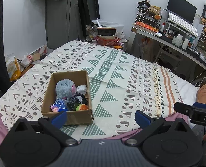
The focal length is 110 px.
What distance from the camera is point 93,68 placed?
2.021ft

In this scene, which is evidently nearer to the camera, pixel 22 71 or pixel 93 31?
pixel 93 31

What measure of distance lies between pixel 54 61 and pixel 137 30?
25.19 inches

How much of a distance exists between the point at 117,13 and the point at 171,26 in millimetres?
636

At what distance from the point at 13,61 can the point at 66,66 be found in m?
0.956

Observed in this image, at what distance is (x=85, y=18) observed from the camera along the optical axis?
32.46 inches

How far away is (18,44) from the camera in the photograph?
1049 mm

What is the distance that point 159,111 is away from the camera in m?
0.438

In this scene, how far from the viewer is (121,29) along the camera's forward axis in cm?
94.4

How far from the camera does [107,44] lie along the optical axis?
86.3 centimetres

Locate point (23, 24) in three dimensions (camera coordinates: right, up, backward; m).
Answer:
(-1.123, 0.867, -0.984)

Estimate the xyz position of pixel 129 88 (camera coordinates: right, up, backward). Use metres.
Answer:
(0.135, -0.024, -0.528)

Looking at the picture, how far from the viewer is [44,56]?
1370 millimetres

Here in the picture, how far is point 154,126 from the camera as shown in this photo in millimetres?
76

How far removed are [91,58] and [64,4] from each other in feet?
3.767

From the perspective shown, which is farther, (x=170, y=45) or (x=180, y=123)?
(x=170, y=45)

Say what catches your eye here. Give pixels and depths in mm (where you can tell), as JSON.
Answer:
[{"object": "grey-blue plush", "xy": [64, 88], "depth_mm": 385}, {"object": "white soft ball", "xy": [82, 88], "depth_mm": 439}, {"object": "patterned blanket", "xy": [116, 79], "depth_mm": 555}, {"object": "blue packet", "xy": [59, 106], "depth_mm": 346}, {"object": "orange-green toy", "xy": [82, 107]}, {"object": "open cardboard box", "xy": [80, 119], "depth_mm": 315}]

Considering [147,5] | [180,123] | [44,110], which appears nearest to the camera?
[180,123]
